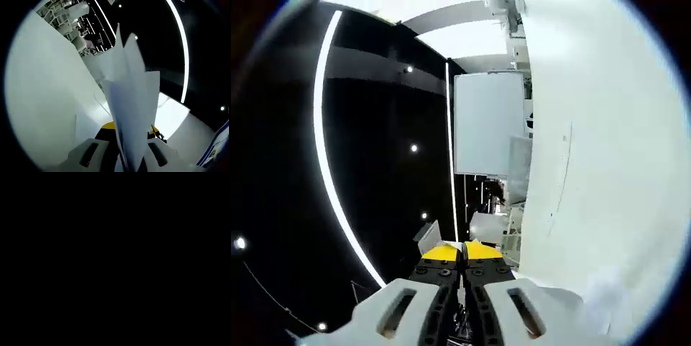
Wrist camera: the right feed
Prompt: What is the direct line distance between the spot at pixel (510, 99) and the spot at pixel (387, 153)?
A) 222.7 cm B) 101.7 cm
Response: A

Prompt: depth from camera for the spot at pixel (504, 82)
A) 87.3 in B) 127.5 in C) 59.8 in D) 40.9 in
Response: D

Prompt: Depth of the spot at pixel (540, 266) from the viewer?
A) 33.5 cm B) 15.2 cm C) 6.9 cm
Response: A

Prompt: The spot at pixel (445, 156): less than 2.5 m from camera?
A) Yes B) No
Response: B

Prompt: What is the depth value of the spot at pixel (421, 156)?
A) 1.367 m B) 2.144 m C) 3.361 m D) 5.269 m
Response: C

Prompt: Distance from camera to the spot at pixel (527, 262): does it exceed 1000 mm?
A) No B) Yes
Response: A

